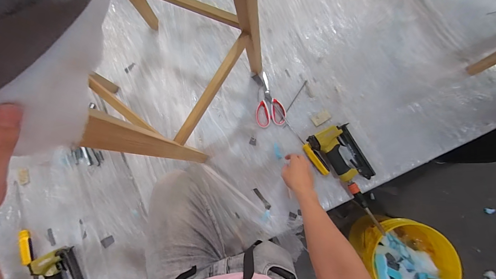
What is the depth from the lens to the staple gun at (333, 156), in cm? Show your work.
Opposite edges: (338, 125), (368, 179)
Real size parallel to the image plane ≈ 19.1 cm
Size in the image = √((368 - 338)² + (179 - 125)²) = 62 px
Focal length ≈ 230 px
Distance from the camera = focal length × real size / size in the image = 230 × 19.1 / 62 = 70.9 cm
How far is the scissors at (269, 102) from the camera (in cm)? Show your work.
Opposite edges: (261, 72), (268, 125)
Real size parallel to the image plane ≈ 18.6 cm
Size in the image = √((268 - 261)² + (125 - 72)²) = 53 px
Distance from the camera = focal length × real size / size in the image = 230 × 18.6 / 53 = 80.7 cm
